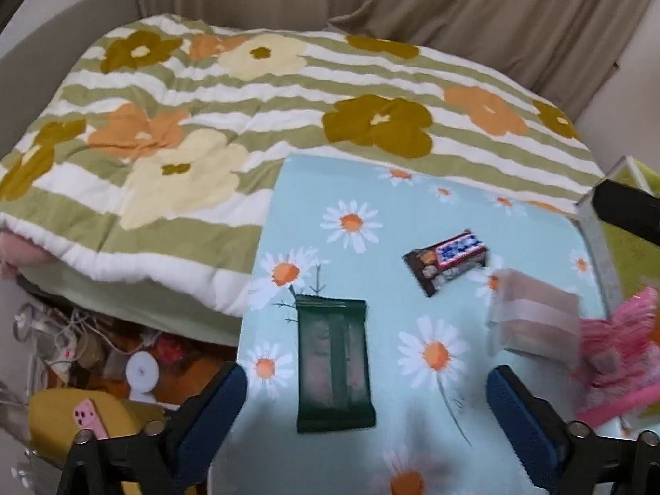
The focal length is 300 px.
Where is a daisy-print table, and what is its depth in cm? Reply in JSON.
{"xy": [416, 471], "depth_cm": 18.3}
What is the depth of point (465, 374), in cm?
22.2
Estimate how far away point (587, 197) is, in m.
0.316
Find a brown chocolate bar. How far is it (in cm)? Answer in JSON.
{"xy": [448, 261], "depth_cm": 24.2}
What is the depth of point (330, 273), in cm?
23.5
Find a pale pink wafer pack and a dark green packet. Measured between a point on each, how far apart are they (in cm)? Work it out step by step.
Pale pink wafer pack: at (533, 319), depth ≈ 21.6 cm
Dark green packet: at (333, 365), depth ≈ 20.1 cm
Gap in the image plane ≈ 16.2 cm
Depth gap = 21.6 - 20.1 = 1.5 cm
Total distance = √(gap in the image plane² + depth gap²) = √(16.2² + 1.5²) = 16.3 cm
